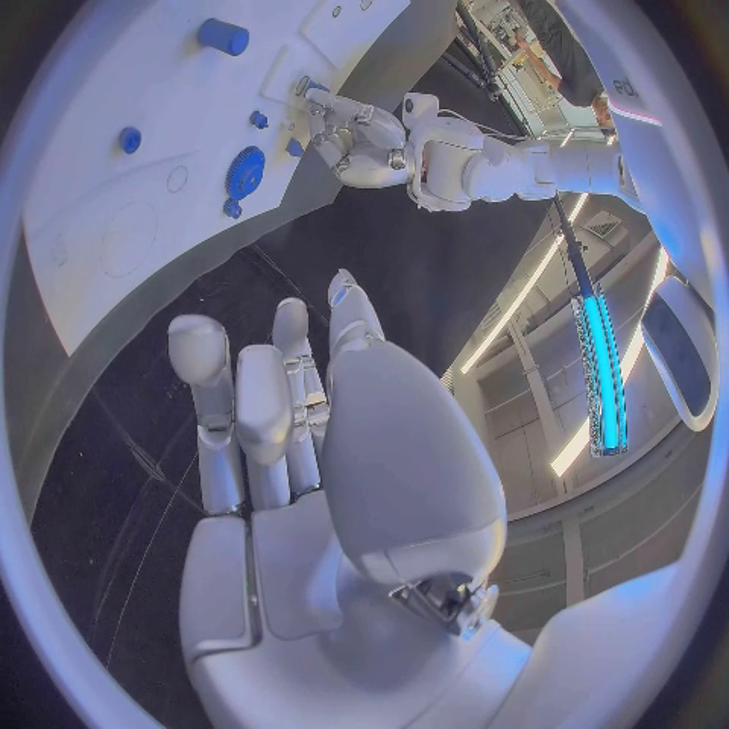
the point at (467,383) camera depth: 2.62 m
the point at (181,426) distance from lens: 0.52 m
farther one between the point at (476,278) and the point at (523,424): the point at (523,424)
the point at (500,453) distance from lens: 2.32 m
